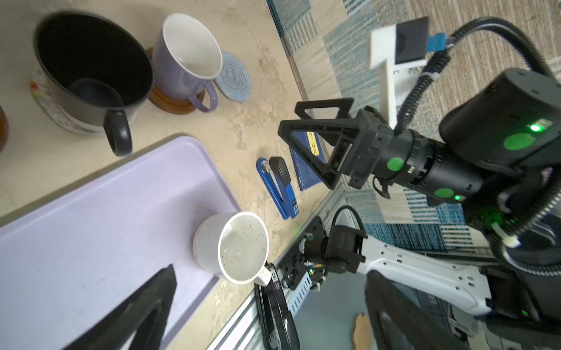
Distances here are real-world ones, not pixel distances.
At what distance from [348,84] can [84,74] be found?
58.5 cm

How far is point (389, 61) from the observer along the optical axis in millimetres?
180

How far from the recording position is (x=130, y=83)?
24.5 centimetres

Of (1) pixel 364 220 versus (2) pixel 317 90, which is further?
(1) pixel 364 220

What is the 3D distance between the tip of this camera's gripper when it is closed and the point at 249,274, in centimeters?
20.3

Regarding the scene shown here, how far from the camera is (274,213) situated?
452 mm

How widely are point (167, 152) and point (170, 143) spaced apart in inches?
0.59

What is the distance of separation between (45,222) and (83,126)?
0.107 meters

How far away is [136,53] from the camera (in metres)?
0.217

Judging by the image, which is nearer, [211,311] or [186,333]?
[186,333]

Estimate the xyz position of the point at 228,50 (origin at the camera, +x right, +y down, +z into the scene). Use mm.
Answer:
(-96, -255, 446)

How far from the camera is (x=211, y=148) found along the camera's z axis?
1.213 feet

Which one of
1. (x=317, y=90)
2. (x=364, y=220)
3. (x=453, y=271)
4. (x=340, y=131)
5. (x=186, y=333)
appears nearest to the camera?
(x=340, y=131)

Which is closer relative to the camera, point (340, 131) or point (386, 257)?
point (340, 131)

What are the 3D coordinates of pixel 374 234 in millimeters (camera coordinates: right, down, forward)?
(378, 222, 719)

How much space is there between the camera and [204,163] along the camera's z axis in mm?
352

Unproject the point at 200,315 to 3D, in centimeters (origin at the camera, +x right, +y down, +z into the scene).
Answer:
(-11.0, 21.2, 30.4)

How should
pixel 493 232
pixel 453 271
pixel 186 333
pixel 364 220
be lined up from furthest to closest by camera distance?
pixel 364 220
pixel 453 271
pixel 186 333
pixel 493 232

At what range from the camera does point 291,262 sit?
17.77 inches

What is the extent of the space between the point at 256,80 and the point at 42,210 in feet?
1.414

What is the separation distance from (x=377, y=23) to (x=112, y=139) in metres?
0.603

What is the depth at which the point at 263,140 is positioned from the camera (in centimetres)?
46.8

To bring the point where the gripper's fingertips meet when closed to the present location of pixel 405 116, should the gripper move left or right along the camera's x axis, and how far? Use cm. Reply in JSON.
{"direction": "right", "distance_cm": 12.2}

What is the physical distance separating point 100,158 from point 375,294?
0.322 metres

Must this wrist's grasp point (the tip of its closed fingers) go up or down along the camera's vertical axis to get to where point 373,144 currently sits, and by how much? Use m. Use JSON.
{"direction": "up", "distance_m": 0.072}

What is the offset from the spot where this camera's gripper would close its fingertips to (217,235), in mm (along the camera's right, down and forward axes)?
(-70, 28, 158)

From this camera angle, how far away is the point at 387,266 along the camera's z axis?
0.379m
